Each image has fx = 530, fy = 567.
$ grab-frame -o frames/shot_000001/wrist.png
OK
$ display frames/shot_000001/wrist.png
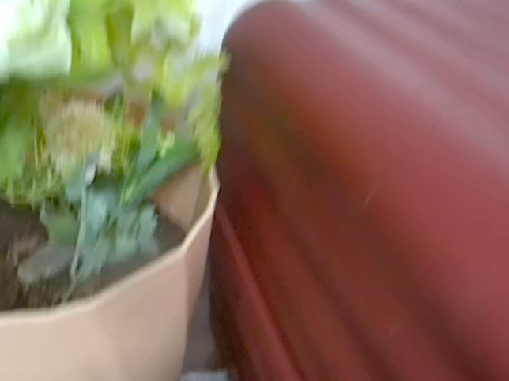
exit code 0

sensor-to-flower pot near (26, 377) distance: 19.4 centimeters
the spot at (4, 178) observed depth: 22.5 centimeters
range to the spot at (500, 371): 14.2 centimeters
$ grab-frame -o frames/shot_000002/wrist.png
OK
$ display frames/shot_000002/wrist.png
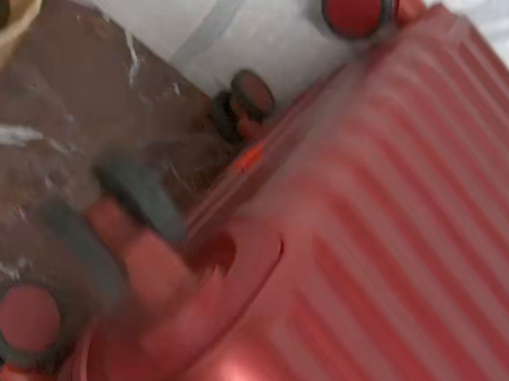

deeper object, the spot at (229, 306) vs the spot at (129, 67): the spot at (129, 67)
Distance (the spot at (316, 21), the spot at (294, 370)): 39.9 centimeters
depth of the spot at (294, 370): 21.5 centimeters
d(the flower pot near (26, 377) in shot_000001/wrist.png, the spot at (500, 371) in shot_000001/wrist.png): 15.9 centimeters
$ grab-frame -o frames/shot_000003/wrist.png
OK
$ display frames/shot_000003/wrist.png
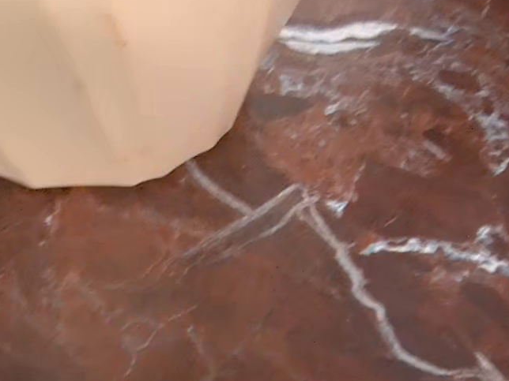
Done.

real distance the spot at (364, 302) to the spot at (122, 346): 8.4 centimeters
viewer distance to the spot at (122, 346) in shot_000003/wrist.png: 16.3 centimeters
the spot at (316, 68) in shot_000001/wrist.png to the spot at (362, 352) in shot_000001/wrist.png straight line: 11.0 centimeters
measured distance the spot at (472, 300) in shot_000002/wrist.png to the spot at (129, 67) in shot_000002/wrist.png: 38.0 centimeters
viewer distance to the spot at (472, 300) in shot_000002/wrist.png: 31.0 centimeters
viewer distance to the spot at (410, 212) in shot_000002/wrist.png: 30.7 centimeters
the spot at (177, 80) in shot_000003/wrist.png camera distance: 14.9 centimeters
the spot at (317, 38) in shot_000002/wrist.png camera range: 55.8 centimeters
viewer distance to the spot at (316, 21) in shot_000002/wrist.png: 54.5 centimeters
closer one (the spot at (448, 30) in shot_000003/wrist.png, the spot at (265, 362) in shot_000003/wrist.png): the spot at (265, 362) in shot_000003/wrist.png
